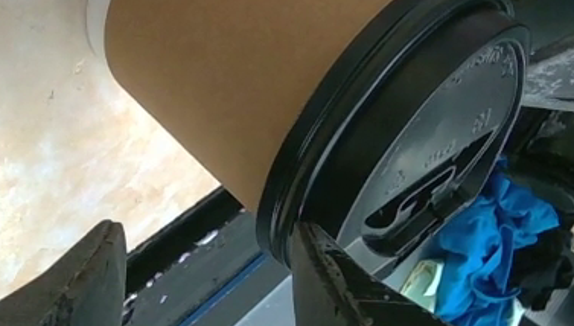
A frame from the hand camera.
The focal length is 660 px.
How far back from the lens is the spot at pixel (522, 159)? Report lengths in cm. Around 49.8 centimeters
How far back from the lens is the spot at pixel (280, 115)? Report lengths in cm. Around 14.7 centimeters
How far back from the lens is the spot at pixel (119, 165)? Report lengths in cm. Around 24.9 centimeters
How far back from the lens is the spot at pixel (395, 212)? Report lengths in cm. Around 16.5 centimeters
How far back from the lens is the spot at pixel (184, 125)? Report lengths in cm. Around 17.3 centimeters
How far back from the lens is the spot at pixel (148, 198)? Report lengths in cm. Around 28.0 centimeters
